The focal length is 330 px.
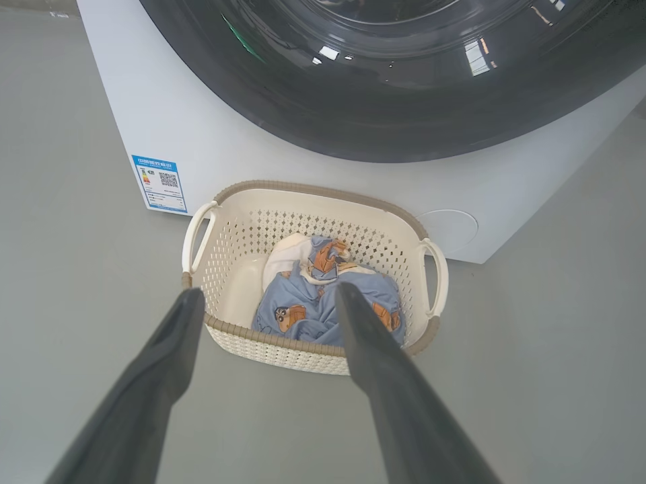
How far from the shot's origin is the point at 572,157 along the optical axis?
0.402 meters

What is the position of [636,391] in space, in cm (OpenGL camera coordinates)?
(45.0, -21.5, -51.8)

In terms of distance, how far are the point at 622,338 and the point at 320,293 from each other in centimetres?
49.6

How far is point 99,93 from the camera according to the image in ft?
2.295

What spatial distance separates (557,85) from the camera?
293 mm

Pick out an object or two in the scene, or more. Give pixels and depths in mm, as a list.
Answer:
- washer [252,147]: 411 mm

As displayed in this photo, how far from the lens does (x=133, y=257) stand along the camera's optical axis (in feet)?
1.594

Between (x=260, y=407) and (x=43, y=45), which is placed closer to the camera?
(x=260, y=407)

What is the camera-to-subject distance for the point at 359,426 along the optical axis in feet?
1.365

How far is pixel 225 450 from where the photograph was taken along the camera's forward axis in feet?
1.218

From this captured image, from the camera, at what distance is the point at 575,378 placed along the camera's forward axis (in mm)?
510

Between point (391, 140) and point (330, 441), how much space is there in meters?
0.349

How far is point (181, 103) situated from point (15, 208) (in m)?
0.393

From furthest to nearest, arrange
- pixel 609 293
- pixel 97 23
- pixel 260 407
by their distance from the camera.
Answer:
pixel 609 293 > pixel 260 407 > pixel 97 23

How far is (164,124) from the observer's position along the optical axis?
388 millimetres

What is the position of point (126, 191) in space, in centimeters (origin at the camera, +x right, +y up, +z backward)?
(-35.1, 9.0, -55.4)

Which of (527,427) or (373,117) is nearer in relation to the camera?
(373,117)

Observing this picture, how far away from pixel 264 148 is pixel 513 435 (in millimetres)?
477
